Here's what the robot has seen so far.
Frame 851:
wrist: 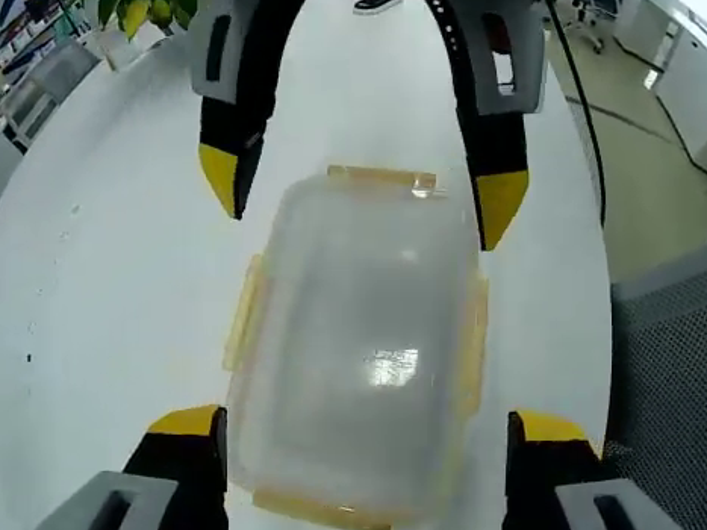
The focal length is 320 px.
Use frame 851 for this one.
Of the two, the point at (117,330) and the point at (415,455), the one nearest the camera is the point at (415,455).
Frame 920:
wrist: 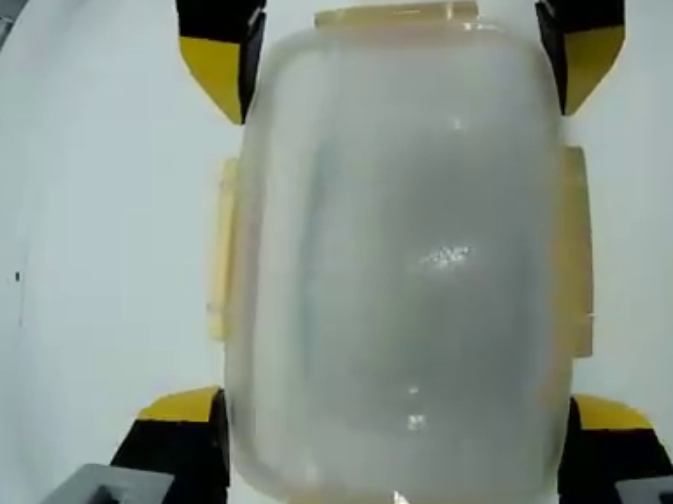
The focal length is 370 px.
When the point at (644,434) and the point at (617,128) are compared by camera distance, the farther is the point at (617,128).
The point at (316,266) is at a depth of 0.161 m.
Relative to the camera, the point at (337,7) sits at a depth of 0.207 m.
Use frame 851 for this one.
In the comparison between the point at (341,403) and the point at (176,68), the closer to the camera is the point at (341,403).
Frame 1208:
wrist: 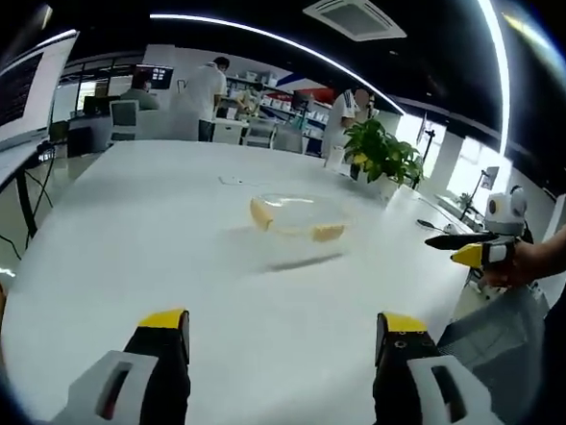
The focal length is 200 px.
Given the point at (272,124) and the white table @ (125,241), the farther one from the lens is the point at (272,124).
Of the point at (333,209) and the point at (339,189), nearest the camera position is the point at (333,209).
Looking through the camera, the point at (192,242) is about 0.296 m away.
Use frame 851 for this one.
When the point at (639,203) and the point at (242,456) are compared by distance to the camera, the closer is the point at (242,456).
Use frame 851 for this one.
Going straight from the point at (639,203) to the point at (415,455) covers 1.739 m.
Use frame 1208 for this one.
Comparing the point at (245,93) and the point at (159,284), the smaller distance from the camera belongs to the point at (159,284).
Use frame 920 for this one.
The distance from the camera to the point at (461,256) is 0.144 m.
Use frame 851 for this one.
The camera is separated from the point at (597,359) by 0.182 m.
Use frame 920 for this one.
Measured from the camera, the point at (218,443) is 0.083 m away.
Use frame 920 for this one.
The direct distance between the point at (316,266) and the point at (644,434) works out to 0.136 m.
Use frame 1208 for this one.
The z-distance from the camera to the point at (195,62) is 3.801 m.
